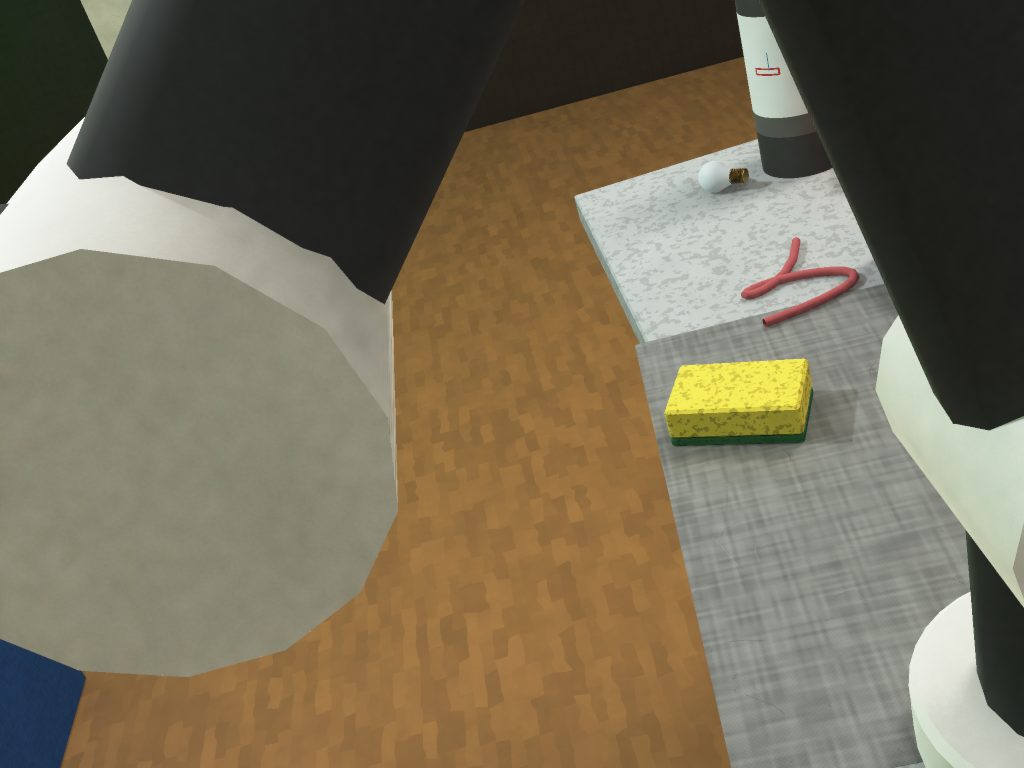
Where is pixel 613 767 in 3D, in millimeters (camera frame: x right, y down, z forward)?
(130, 492, 1432)

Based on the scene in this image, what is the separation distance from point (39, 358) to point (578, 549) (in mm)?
1635

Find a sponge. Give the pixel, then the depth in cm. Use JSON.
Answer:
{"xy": [740, 403], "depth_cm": 70.0}

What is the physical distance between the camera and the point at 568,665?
1.601 meters

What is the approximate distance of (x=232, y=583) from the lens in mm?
238

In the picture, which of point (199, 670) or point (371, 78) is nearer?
point (371, 78)

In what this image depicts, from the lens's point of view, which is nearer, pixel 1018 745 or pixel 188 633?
pixel 188 633

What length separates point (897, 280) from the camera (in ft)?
1.138

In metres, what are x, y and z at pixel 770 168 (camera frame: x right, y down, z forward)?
(0.239, -0.199, 1.032)

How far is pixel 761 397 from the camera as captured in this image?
2.293 ft

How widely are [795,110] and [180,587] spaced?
86.0cm

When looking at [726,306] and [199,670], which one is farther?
[726,306]

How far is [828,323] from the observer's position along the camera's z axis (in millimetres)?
801

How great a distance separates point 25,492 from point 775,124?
0.882m

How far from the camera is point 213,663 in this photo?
0.816 feet

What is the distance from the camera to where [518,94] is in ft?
12.090

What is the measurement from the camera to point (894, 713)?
0.513 metres

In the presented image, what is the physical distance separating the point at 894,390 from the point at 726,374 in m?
0.303
